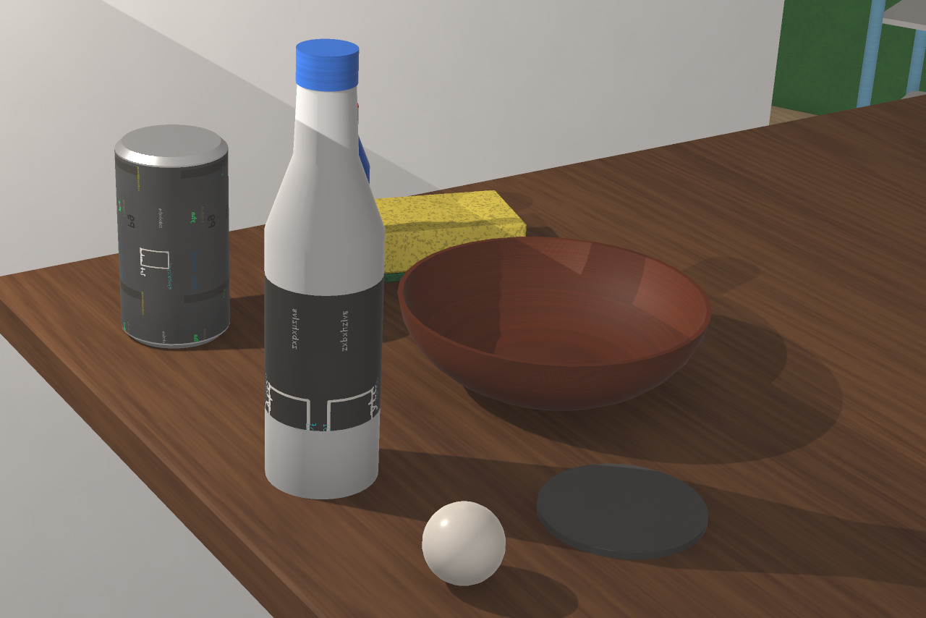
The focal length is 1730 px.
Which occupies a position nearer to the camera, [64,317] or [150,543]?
[64,317]

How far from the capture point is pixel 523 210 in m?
1.278

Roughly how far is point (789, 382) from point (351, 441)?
0.298 metres

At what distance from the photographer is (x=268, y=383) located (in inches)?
34.82

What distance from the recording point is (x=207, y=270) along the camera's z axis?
102.9 centimetres

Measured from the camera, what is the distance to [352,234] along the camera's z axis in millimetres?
840

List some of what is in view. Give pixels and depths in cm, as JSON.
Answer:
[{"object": "coaster", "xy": [622, 511], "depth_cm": 88.9}, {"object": "ball", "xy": [464, 543], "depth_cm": 80.5}]

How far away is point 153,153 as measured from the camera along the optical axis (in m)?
0.998

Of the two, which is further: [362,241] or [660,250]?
[660,250]

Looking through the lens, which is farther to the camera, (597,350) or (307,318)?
(597,350)

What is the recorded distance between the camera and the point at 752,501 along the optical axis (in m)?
0.912

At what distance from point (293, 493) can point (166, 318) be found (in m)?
0.186

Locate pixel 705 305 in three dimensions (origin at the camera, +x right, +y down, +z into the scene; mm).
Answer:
(141, -2, 1009)

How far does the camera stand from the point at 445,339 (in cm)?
95.2

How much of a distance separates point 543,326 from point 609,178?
30.0cm

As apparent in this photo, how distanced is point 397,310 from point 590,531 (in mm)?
284

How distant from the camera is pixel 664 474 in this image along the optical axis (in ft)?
3.035

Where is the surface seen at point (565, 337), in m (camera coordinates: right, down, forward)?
(0.063, 0.018, 1.072)
